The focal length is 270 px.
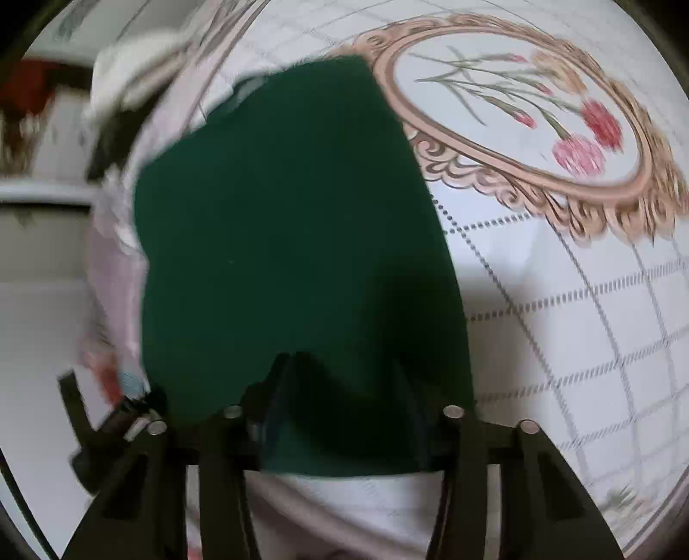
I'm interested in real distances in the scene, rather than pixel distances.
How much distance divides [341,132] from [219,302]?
12.6 cm

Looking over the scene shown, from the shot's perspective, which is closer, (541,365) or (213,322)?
(541,365)

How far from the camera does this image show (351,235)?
12.4 centimetres

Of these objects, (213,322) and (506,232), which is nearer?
(506,232)

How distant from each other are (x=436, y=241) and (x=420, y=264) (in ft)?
0.041

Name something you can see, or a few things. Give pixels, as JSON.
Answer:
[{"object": "bedspread", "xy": [560, 302]}]

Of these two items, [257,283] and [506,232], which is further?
[257,283]

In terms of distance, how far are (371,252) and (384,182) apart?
1.43 inches

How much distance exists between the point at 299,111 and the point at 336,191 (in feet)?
0.228

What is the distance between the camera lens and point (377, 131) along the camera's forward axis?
0.397 feet

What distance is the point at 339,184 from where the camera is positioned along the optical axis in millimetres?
127

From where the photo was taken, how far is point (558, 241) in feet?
0.281

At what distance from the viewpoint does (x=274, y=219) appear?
0.141 m

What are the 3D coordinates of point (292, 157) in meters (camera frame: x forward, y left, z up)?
(0.138, 0.031, 0.080)

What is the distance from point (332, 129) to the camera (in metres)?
0.130

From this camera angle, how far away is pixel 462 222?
10.5cm

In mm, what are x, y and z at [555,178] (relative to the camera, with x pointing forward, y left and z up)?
(83, -95, 53)

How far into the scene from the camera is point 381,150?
120 mm
